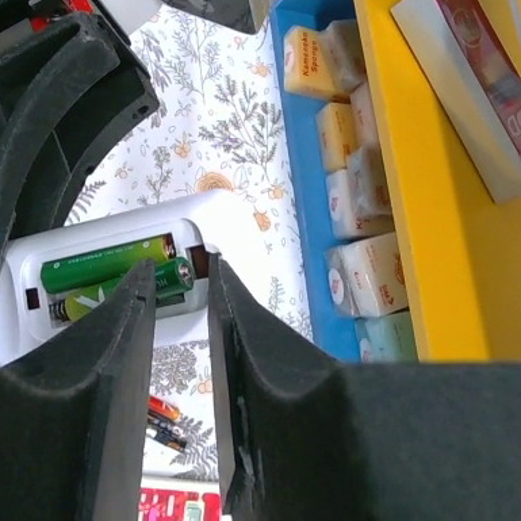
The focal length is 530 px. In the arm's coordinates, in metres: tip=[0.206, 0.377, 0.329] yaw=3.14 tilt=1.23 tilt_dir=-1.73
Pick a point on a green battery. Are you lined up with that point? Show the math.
Green battery: pixel (88, 269)
Spot straight below the gripper: (174, 274)
Offset right in the picture: about -0.021 m
Offset up in the picture: about 0.003 m
Picture right, in the arm's axes = (cos(yaw), sin(yaw)) = (cos(3.14), sin(3.14)) = (-1.000, 0.002)
Picture up, in the arm's axes = (-sin(yaw), cos(yaw)) = (-0.002, -1.000)
Move = offset right * picture right + offset up * picture up = -0.021 * (-1.000, 0.002) + 0.003 * (-0.002, -1.000) = (0.021, -0.003) m
Target = tip + move = (0.206, 0.377) + (0.021, -0.003) = (0.227, 0.374) m
Distance to move = sqrt(0.021^2 + (-0.003)^2) = 0.021 m
Lined up (within 0.02 m)? 0.021 >= 0.02, so no
